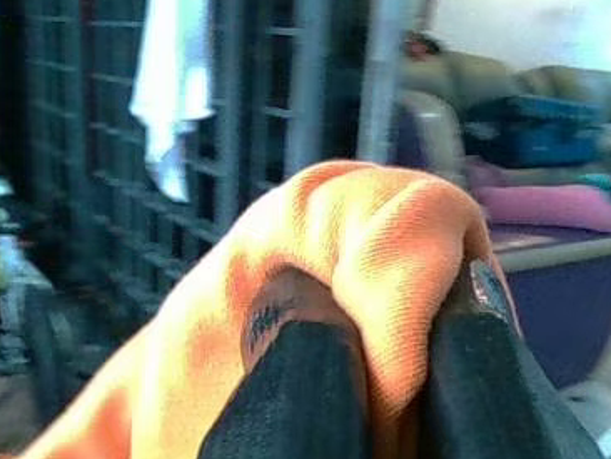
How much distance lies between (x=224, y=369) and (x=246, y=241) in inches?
0.78

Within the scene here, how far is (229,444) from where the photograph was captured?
6.2 cm

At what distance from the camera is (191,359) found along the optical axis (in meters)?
0.11

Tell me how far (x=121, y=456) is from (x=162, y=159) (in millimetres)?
1276

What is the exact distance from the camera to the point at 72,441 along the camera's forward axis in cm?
12.6

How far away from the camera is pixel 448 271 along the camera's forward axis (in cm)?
7.6

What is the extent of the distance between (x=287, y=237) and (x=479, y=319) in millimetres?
31

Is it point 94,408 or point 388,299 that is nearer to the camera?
point 388,299

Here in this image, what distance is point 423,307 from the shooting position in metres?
0.07

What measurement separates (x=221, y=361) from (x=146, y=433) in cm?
2.0

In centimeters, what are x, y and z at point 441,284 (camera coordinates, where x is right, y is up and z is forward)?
(1.5, -0.6, 7.5)

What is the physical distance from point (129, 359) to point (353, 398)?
7.3 cm

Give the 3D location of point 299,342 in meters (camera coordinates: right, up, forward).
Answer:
(-0.001, -0.011, 0.068)

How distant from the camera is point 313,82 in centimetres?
111.1

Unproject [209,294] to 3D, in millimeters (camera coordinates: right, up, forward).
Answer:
(-15, -10, 105)

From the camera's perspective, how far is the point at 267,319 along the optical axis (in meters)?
0.08

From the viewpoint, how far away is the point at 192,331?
10.6 cm

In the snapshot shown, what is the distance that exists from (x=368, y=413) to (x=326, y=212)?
0.03 m

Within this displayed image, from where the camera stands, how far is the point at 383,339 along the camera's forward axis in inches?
2.74
